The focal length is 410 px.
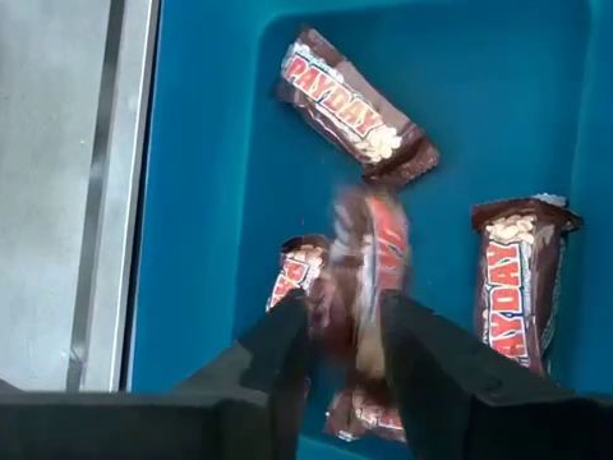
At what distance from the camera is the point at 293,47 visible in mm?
206

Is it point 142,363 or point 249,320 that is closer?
point 142,363

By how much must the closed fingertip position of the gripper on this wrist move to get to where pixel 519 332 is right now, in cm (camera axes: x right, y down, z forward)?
(7.1, 1.9, 4.7)

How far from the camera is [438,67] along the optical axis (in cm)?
19.9

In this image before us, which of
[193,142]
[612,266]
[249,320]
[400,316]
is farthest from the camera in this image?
[249,320]

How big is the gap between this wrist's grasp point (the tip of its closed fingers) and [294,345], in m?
0.04

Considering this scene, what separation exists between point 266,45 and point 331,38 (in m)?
0.04

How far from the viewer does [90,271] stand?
1.52m

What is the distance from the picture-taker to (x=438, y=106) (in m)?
0.20

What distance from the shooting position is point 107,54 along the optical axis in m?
1.50

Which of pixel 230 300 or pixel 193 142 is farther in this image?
pixel 230 300

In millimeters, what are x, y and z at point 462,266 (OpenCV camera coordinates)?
(74, 17, 194)

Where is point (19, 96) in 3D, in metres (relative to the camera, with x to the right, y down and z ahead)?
(-1.176, -0.547, 1.687)

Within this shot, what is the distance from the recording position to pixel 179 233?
0.684 feet

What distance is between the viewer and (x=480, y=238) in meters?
0.18

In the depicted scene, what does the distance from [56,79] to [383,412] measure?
73.31 inches

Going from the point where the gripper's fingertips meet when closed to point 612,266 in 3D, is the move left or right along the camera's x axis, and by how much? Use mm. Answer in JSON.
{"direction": "right", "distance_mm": 89}

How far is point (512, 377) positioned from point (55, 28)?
79.59 inches

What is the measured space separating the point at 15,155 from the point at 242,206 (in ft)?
6.18

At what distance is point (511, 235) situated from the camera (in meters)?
0.16

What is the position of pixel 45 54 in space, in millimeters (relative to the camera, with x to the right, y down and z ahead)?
(-1035, -696, 1631)

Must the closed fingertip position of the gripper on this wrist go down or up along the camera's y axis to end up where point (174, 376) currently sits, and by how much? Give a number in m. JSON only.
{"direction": "down", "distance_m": 0.055}

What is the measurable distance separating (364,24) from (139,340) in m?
0.19

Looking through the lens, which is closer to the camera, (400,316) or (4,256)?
(400,316)

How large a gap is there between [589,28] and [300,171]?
145 mm

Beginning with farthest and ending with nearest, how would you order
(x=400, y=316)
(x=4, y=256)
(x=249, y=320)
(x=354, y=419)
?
(x=4, y=256) → (x=249, y=320) → (x=354, y=419) → (x=400, y=316)

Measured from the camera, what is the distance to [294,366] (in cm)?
7.5
